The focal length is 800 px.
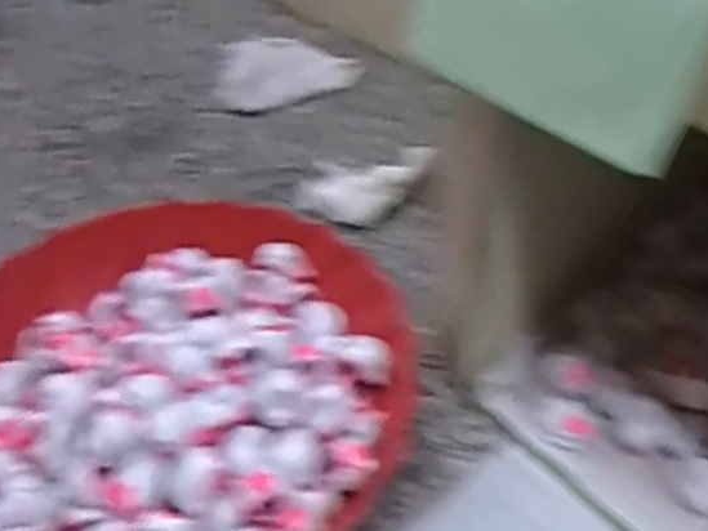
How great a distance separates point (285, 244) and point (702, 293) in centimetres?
23.0

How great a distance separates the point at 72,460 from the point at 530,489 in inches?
8.08

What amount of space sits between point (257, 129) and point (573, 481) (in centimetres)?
38.6

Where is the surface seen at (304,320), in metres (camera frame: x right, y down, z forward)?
(-0.027, 0.031, 0.447)

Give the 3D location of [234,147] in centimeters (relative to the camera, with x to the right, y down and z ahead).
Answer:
(-9.2, -9.0, 61.5)

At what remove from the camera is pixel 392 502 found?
38.9 centimetres

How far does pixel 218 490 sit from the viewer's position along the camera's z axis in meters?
0.345

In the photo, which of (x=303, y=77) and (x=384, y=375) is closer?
(x=384, y=375)

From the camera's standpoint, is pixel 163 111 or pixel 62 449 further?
pixel 163 111

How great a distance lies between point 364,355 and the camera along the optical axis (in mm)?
414

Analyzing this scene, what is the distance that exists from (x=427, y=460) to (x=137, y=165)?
34.2 cm

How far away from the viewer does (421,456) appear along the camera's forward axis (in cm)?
40.1

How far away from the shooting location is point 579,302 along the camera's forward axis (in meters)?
0.428

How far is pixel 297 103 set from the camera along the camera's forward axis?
66.4 centimetres

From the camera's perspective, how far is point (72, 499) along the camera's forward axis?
35.9 centimetres

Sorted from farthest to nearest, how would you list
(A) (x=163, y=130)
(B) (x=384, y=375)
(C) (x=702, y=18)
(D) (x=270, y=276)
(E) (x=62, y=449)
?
1. (A) (x=163, y=130)
2. (D) (x=270, y=276)
3. (B) (x=384, y=375)
4. (E) (x=62, y=449)
5. (C) (x=702, y=18)

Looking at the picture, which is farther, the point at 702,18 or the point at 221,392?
the point at 221,392

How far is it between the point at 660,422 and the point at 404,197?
0.756 feet

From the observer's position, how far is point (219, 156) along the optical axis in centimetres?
60.6

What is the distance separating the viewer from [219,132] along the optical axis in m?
0.634

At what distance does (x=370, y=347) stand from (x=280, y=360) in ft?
0.206

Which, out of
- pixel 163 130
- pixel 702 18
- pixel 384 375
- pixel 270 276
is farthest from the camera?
pixel 163 130

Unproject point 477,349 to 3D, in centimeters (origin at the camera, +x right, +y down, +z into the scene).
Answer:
(6.1, 4.1, 38.9)
